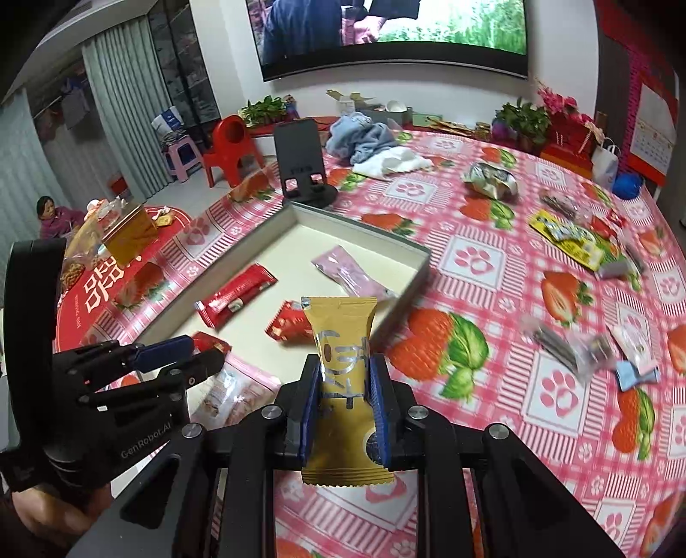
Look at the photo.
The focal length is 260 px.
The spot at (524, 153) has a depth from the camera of 44.1 centimeters.
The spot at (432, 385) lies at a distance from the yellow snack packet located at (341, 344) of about 12.4 centimeters.
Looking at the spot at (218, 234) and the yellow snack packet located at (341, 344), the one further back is the spot at (218, 234).
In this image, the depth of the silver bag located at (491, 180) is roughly 34.1 centimeters.
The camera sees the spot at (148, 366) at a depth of 14.7 centimeters.
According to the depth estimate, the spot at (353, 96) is 142.9 centimeters from the camera.
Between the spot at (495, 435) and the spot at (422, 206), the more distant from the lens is the spot at (422, 206).
